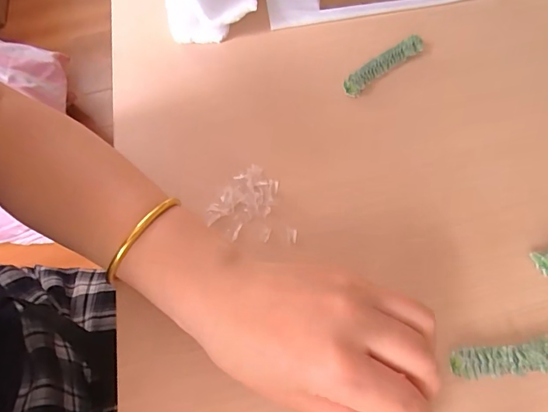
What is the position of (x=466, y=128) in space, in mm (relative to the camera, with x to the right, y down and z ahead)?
(162, -65, 329)

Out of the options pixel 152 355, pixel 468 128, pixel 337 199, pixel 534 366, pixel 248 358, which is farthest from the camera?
pixel 468 128

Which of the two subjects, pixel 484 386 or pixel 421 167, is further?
pixel 421 167

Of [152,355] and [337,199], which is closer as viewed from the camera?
[152,355]

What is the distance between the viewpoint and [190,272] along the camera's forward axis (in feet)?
0.705

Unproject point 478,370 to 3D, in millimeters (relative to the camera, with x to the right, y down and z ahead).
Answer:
(114, 91, 213)

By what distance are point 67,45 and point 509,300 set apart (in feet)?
6.470

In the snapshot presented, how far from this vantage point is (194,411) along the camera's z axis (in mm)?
230

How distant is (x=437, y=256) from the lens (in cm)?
26.1

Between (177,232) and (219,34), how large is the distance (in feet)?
0.865

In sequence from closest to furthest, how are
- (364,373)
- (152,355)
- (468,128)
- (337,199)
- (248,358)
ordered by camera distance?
(364,373) → (248,358) → (152,355) → (337,199) → (468,128)

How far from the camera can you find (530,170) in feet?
0.962

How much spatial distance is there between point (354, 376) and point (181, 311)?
98 millimetres

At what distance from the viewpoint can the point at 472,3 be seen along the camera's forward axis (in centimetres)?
39.9

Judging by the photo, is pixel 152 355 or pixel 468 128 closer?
pixel 152 355

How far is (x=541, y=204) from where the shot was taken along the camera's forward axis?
0.898ft

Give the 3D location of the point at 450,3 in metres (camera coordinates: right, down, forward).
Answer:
(0.180, -0.206, 0.404)

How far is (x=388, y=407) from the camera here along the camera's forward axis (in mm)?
166

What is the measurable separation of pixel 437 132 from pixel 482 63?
9.4 centimetres

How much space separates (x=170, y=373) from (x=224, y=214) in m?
0.115

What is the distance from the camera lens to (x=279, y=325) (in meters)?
0.181

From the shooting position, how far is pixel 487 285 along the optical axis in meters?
0.248

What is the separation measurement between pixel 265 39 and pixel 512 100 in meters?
0.239
